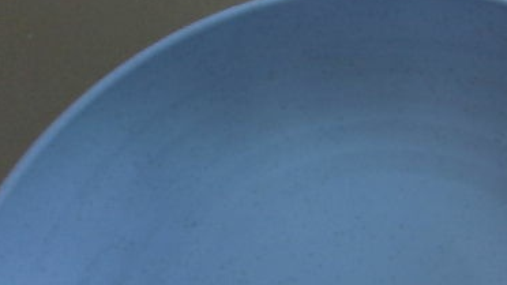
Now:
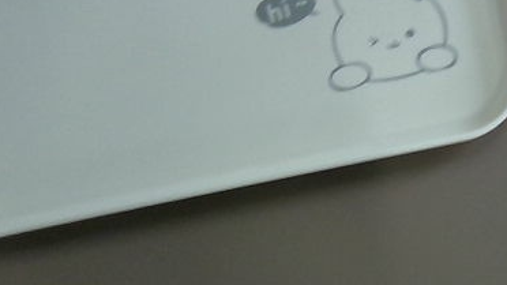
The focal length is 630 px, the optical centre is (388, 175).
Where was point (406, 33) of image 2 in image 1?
out of view
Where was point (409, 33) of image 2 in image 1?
out of view
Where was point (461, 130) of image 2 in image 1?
out of view
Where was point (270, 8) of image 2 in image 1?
out of view
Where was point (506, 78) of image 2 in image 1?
out of view
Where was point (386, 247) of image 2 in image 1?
out of view
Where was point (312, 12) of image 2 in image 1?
out of view
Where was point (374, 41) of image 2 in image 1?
out of view
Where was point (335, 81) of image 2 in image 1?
out of view
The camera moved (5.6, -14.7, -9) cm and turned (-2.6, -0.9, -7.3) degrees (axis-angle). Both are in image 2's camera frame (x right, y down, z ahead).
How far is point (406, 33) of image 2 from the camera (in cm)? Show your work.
Same point in image 1: out of view, so can't triangulate
Estimated depth ≈ 29.8 cm
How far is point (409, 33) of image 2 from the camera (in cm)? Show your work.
Same point in image 1: out of view, so can't triangulate
Estimated depth ≈ 29.8 cm
